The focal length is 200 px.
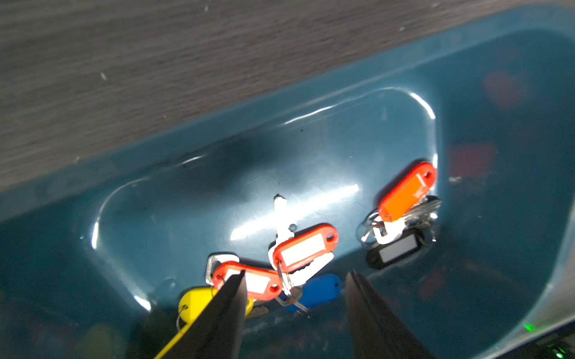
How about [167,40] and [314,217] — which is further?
[314,217]

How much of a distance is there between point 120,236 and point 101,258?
0.015 m

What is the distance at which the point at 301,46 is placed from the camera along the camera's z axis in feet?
0.337

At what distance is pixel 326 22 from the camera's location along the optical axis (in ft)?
0.333

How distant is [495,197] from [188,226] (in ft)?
0.571

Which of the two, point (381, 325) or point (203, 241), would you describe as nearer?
point (381, 325)

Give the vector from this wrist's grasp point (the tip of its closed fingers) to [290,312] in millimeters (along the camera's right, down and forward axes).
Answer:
(0, 46, 55)

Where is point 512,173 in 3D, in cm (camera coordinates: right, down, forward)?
(11.0, -0.1, 9.9)

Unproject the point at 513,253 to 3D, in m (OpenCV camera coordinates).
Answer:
(0.122, 0.041, 0.109)

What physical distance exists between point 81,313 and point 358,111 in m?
0.175

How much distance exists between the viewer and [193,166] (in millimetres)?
107

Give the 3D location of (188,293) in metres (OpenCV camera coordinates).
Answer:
(-0.066, 0.072, 0.130)

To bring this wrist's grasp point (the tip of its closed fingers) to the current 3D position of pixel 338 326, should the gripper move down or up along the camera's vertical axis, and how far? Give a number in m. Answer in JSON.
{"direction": "down", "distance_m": 0.050}

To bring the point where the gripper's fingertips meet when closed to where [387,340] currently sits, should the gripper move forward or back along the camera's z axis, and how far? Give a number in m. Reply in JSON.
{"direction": "back", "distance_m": 0.038}

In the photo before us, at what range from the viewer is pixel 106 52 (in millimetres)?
88

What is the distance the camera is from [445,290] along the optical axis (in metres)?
0.133

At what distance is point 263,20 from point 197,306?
16.0 centimetres

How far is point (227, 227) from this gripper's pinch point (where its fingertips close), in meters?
0.051

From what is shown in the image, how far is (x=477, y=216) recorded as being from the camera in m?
0.124

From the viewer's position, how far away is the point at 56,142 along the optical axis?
3.74 inches

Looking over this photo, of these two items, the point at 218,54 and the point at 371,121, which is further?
the point at 371,121

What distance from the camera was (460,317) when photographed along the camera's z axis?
12.1cm

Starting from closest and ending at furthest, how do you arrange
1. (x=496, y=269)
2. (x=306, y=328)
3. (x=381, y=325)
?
1. (x=381, y=325)
2. (x=496, y=269)
3. (x=306, y=328)

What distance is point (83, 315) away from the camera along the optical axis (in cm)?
10.0

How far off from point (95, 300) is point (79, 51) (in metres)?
0.114

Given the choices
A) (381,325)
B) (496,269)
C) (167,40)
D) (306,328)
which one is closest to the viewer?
(381,325)

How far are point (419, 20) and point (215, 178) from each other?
0.139m
